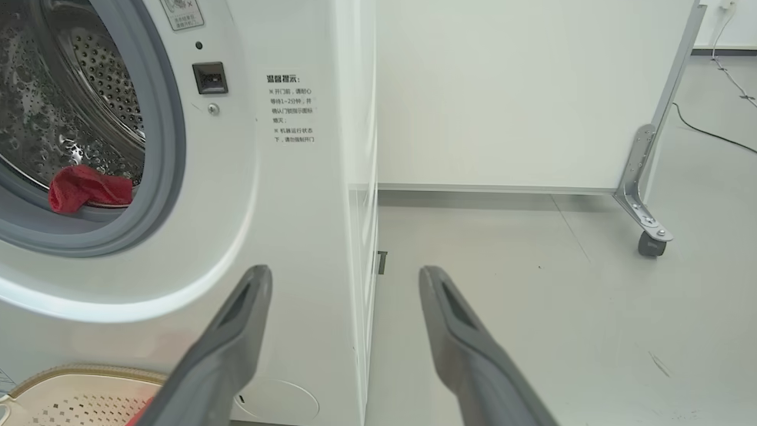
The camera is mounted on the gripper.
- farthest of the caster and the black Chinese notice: caster
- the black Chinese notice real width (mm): 30
